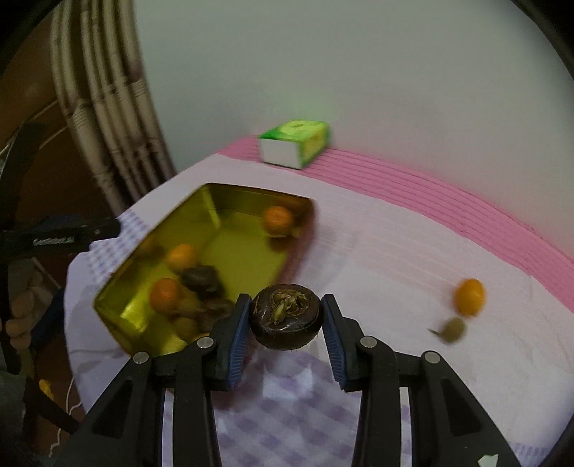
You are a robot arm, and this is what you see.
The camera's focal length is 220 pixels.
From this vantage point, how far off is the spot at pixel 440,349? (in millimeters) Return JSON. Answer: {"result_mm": 160}
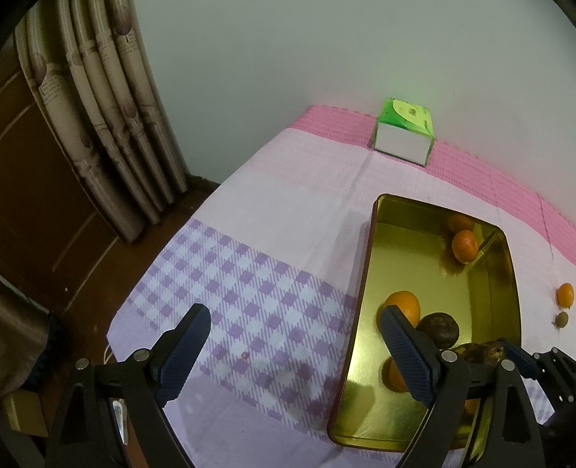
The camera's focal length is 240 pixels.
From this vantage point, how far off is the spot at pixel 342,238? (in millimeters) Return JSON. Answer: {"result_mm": 256}
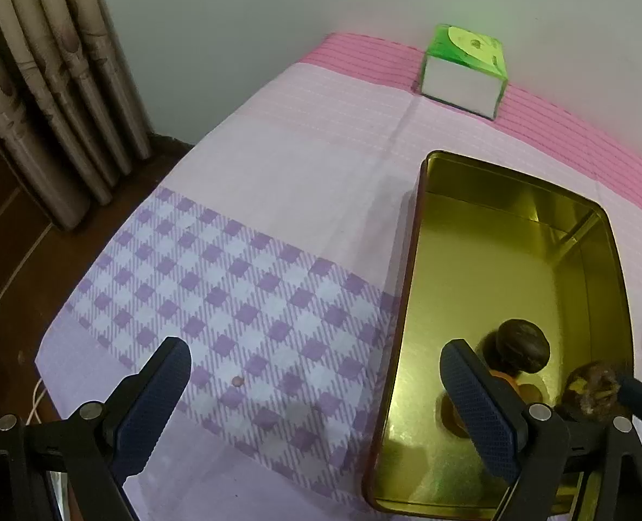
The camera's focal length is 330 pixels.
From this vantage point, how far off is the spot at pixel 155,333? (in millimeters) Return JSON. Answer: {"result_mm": 206}
